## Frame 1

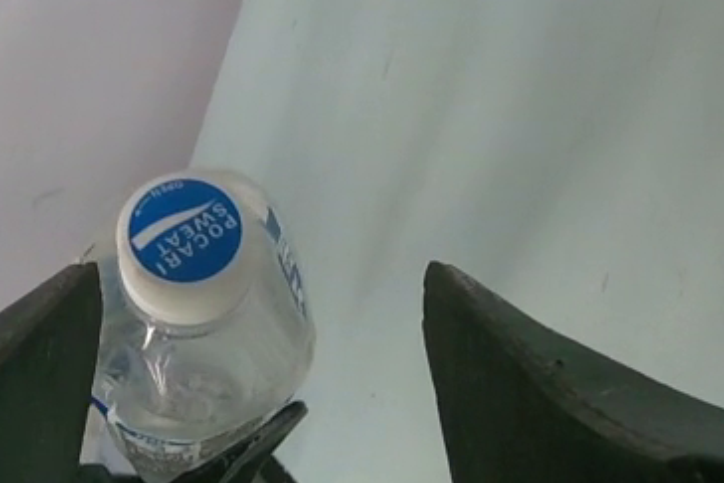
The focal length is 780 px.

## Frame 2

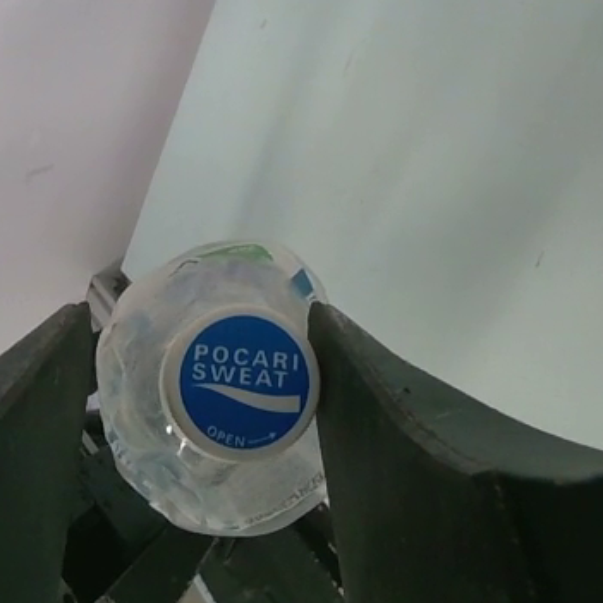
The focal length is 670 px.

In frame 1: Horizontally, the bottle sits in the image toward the left.
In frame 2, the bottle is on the left.
